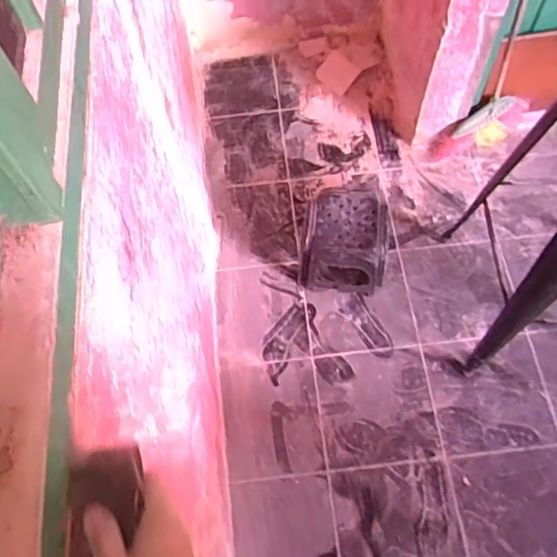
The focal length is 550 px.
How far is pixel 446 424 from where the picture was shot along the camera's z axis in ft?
4.699

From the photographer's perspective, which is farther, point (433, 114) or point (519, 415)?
point (433, 114)

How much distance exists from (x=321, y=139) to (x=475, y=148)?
1.657ft

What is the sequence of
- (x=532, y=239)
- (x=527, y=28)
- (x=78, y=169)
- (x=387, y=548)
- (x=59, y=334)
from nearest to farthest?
1. (x=59, y=334)
2. (x=78, y=169)
3. (x=387, y=548)
4. (x=527, y=28)
5. (x=532, y=239)

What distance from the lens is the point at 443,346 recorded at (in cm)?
152.7

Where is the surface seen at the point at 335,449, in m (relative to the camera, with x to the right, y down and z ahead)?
(0.148, 0.442, 1.422)

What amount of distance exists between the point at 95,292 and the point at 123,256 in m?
0.145

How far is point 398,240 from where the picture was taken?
1651 mm

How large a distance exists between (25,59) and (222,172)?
1.270m

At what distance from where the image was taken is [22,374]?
45.5cm

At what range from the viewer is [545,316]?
1.553 metres

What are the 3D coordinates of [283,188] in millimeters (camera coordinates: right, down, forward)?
(15, -292, 1767)

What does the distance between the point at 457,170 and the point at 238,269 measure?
2.557 ft

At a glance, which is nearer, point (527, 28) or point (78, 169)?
point (78, 169)

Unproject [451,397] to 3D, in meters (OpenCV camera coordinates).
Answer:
(0.464, 0.319, 1.467)

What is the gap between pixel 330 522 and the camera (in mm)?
1352

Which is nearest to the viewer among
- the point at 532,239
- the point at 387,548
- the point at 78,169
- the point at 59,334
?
the point at 59,334

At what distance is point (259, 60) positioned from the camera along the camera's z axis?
2.022 meters

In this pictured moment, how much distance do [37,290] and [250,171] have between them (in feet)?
4.450

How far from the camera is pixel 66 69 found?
605mm

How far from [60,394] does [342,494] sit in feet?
3.476

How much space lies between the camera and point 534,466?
141.3cm

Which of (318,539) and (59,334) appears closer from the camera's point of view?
(59,334)
